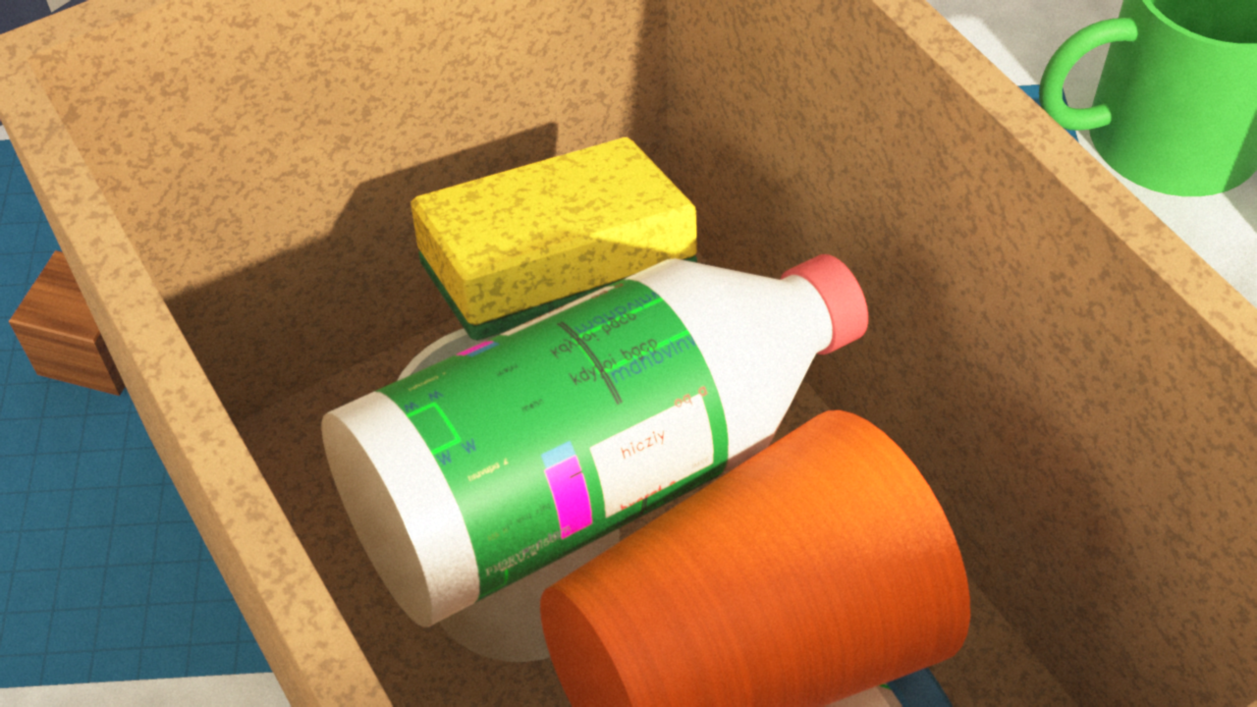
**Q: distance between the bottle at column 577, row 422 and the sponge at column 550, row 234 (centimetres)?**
11.7 cm

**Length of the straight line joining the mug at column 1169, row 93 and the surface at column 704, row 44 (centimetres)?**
21.8 cm

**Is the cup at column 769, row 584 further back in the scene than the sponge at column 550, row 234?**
no

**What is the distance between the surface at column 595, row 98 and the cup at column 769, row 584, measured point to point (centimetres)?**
27.1 cm

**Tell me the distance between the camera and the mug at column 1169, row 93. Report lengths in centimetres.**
70.4 cm

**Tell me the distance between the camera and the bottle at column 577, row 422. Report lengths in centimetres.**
46.0 cm

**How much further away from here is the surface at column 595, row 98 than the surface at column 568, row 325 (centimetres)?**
17.9 cm

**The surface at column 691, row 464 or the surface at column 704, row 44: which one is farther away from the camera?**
the surface at column 704, row 44

